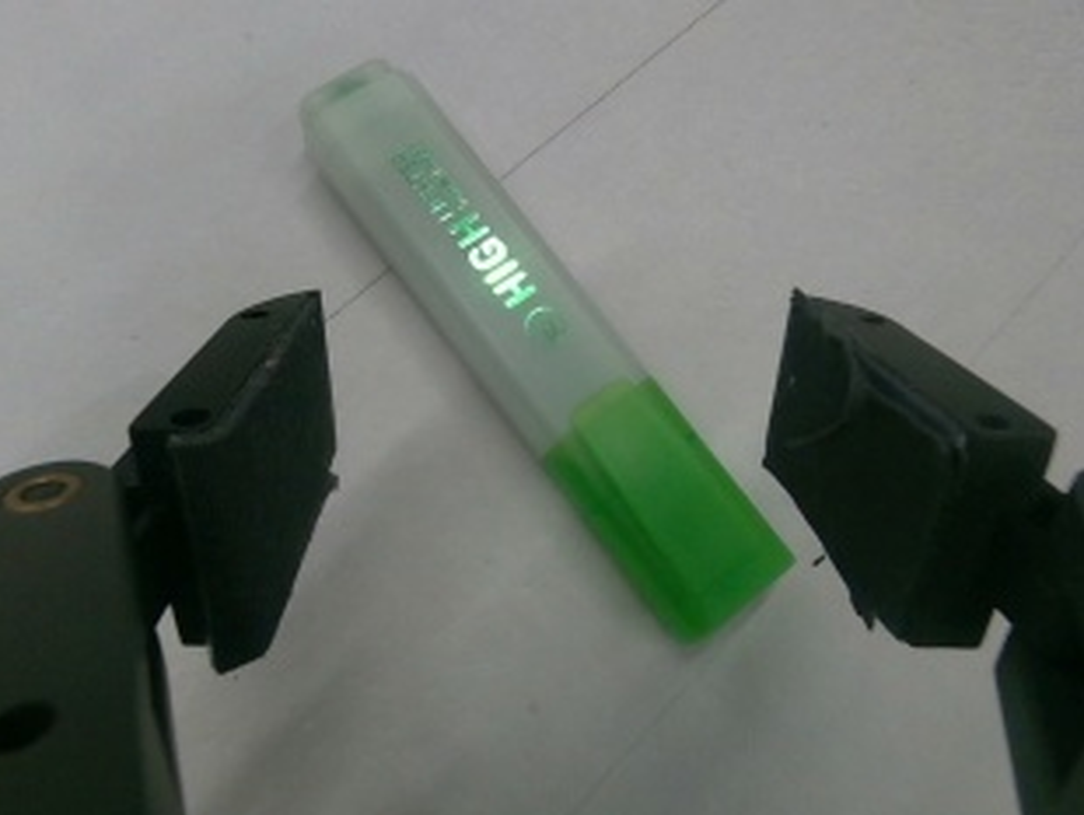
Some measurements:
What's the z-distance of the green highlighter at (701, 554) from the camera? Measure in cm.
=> 12
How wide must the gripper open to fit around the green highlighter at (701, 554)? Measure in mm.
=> 24
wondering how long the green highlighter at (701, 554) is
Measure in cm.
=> 12
